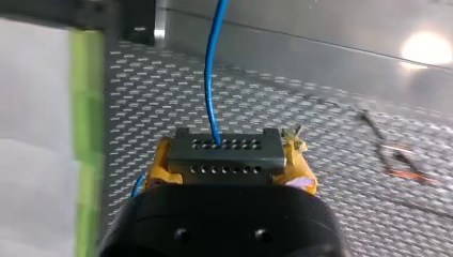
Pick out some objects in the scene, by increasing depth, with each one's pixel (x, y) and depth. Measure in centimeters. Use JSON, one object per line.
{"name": "green tape", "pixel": [87, 46], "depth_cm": 45.6}
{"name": "white paper sheet", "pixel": [38, 170], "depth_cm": 56.2}

